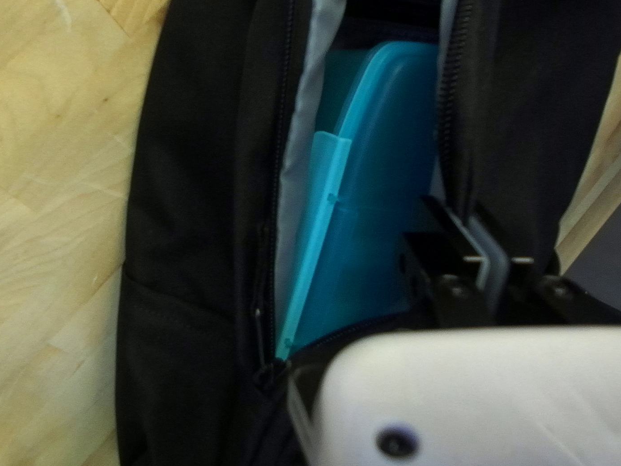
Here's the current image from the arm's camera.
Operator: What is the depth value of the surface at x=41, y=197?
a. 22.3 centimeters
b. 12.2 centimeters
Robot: a
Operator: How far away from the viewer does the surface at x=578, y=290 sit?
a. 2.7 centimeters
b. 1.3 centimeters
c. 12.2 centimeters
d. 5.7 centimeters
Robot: c
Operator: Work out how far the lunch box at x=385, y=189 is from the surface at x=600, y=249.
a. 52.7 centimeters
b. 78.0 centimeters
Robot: b
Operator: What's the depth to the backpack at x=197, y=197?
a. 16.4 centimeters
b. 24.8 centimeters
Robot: b
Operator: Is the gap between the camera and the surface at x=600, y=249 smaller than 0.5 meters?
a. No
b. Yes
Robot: a
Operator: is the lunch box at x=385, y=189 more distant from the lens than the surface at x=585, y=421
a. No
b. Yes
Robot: b
